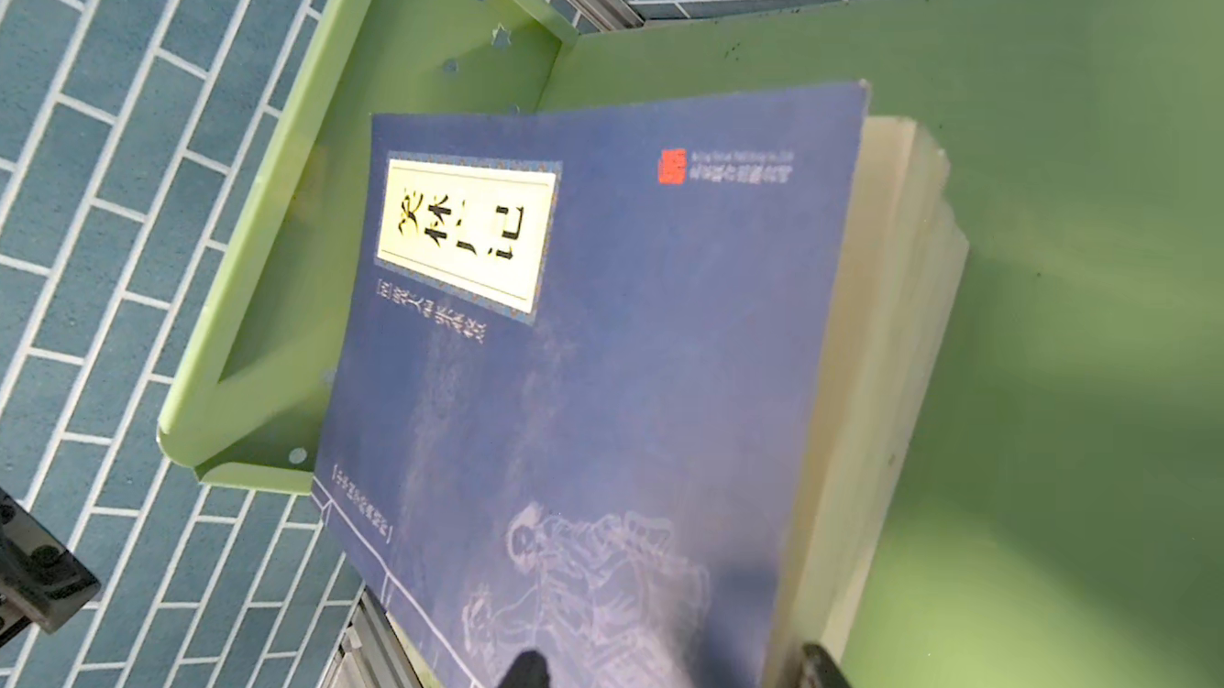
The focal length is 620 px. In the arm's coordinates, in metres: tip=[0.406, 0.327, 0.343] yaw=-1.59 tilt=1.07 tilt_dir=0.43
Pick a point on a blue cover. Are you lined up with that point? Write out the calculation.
Blue cover: pixel (562, 462)
Where the gripper would land if lowered vertically: (666, 679)
Error right in the image ≈ -0.026 m
Error up in the image ≈ 0.037 m
Image right, in the arm's axes = (cos(yaw), sin(yaw)) = (cos(-1.59), sin(-1.59)) = (-0.019, -1.000)
Image up, in the arm's axes = (-sin(yaw), cos(yaw)) = (1.000, -0.019)
Move = error right × image right + error up × image up = -0.026 × (-0.019, -1.000) + 0.037 × (1.000, -0.019) = (0.037, 0.025) m
Goal = tip + move = (0.406, 0.327) + (0.037, 0.025) = (0.443, 0.352) m
Length of the move = √(0.037² + 0.025²) = 0.045 m
Lined up (within 0.02 m)? 0.045 ≥ 0.02, so no
